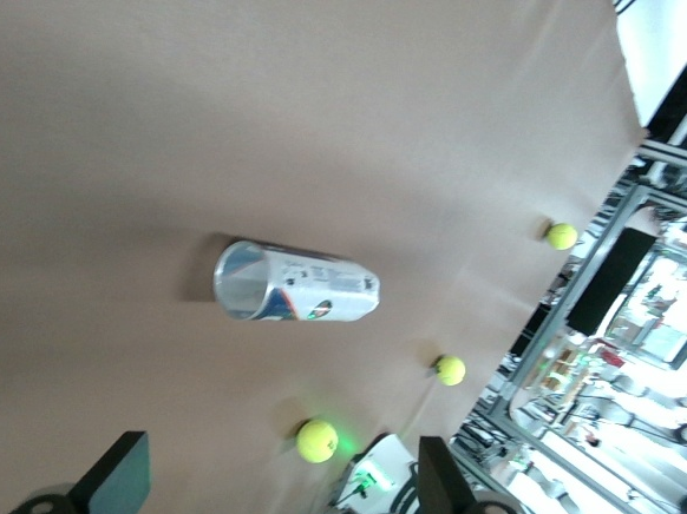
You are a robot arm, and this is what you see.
Measured left/right from the fingertips, the can sits 3 centimetres left.
Measured along the approach axis, the fingertips are short of the can by 27 centimetres.
Relative to where the jaws point in the wrist view, the can is 4 centimetres up.
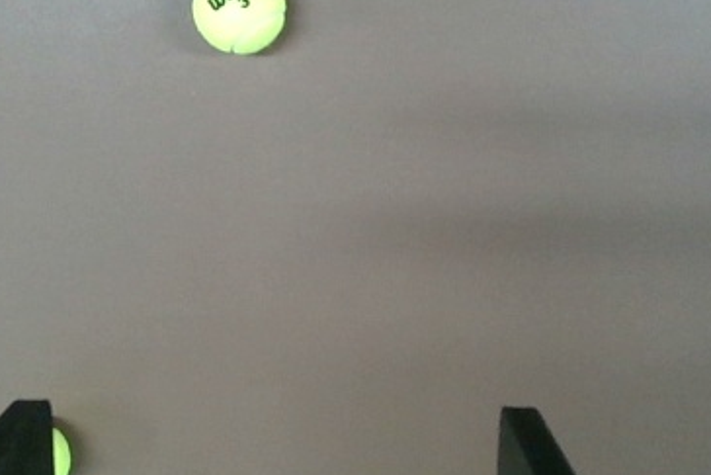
Measured left/right from the fingertips, the ball located at (237, 2) sits 5 centimetres left.
Measured along the approach axis, the fingertips are short of the ball located at (237, 2) by 39 centimetres.
Relative to where the jaws point in the wrist view, the ball located at (237, 2) is 14 centimetres up.
